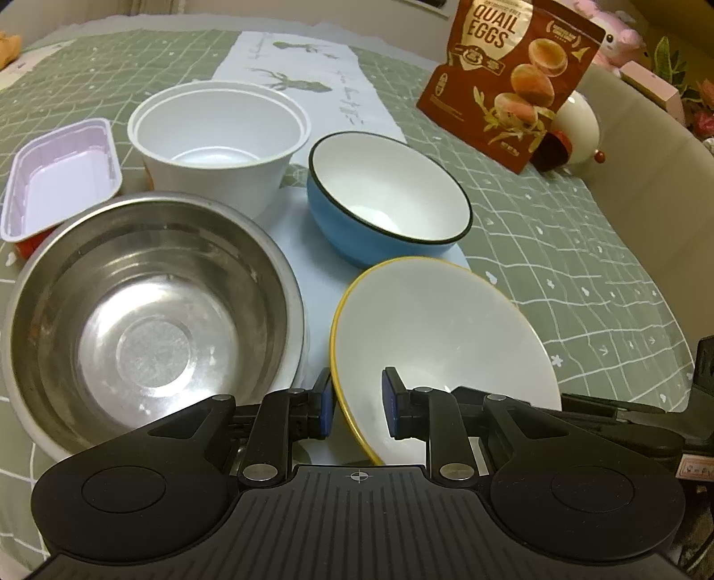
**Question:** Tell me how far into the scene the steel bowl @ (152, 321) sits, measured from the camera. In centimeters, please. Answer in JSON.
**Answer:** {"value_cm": 18.7}

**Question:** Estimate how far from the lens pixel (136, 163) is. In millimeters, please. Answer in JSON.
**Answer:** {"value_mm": 264}

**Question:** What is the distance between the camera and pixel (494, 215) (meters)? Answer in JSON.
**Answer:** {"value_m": 0.402}

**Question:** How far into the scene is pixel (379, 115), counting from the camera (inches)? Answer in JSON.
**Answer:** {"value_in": 19.0}

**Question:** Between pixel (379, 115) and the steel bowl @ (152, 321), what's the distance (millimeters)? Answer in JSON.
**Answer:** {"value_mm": 459}

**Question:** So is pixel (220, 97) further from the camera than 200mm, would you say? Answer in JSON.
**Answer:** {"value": true}

